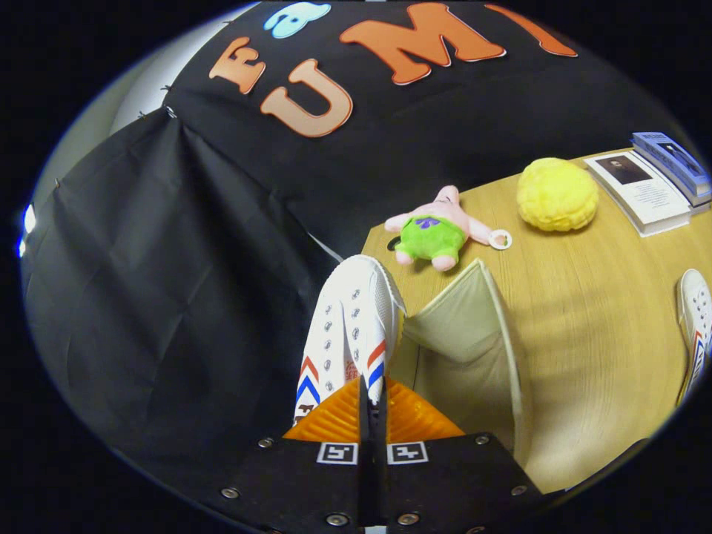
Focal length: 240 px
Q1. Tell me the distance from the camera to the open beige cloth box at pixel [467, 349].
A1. ~0.269 metres

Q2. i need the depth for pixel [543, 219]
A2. ~0.307 metres

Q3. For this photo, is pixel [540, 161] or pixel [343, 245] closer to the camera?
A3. Pixel [540, 161]

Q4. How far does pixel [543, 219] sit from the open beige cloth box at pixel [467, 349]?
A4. ~0.273 metres

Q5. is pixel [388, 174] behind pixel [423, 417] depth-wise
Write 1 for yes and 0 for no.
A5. 1

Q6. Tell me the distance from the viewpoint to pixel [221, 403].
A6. ~0.604 metres

